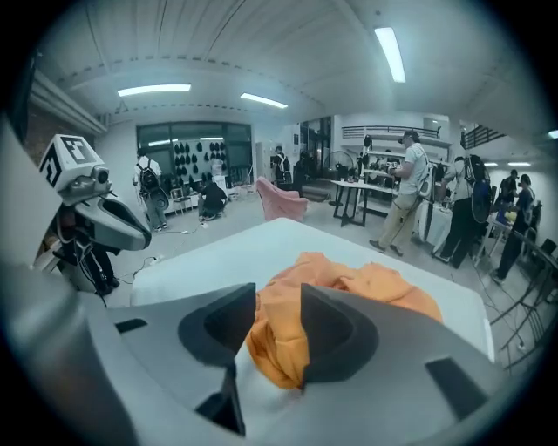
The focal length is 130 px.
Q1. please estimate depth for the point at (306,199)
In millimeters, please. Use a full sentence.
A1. The distance from the camera to the point at (306,199) is 1726 mm.

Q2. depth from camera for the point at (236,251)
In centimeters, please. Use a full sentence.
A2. The point at (236,251) has a depth from the camera of 38.4 cm.

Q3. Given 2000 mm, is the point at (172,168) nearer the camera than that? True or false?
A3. False

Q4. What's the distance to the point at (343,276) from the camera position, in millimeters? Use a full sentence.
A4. The point at (343,276) is at a depth of 186 mm.

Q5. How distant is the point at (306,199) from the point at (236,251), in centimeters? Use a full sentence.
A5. The real-world distance between the point at (236,251) and the point at (306,199) is approximately 148.5 cm.

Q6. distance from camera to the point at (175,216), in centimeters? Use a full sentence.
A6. The point at (175,216) appears at a camera distance of 293.7 cm.

